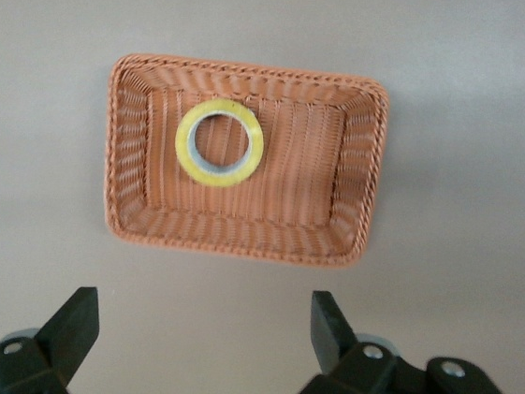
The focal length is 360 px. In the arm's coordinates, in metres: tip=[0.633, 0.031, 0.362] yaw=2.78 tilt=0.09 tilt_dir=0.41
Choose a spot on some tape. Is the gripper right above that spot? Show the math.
Tape: pixel (218, 180)
Going straight down, the gripper lands at: (235, 185)
Offset right in the image ~ -0.023 m
Offset up in the image ~ 0.007 m
Image right, in the arm's axes = (cos(yaw), sin(yaw)) = (cos(2.78), sin(2.78)) = (-0.935, 0.354)
Image up, in the arm's axes = (-sin(yaw), cos(yaw)) = (-0.354, -0.935)
Move = offset right * image right + offset up * image up = -0.023 * (-0.935, 0.354) + 0.007 * (-0.354, -0.935) = (0.019, -0.015) m
Goal = tip + move = (0.633, 0.031) + (0.019, -0.015) = (0.652, 0.016) m
Distance to move = sqrt(0.019**2 + (-0.015)**2) = 0.024 m
Lined up (within 0.02 m)? 0.024 >= 0.02, so no
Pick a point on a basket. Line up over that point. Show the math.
Basket: pixel (236, 66)
Going straight down, the gripper lands at: (235, 185)
Offset right in the image ~ 0.003 m
Offset up in the image ~ 0.148 m
Image right, in the arm's axes = (cos(yaw), sin(yaw)) = (cos(2.78), sin(2.78)) = (-0.935, 0.354)
Image up, in the arm's axes = (-sin(yaw), cos(yaw)) = (-0.354, -0.935)
Move = offset right * image right + offset up * image up = 0.003 * (-0.935, 0.354) + 0.148 * (-0.354, -0.935) = (-0.055, -0.137) m
Goal = tip + move = (0.633, 0.031) + (-0.055, -0.137) = (0.578, -0.106) m
Distance to move = sqrt((-0.055)**2 + (-0.137)**2) = 0.148 m
Lined up to begin with (within 0.02 m)? 0.148 >= 0.02, so no
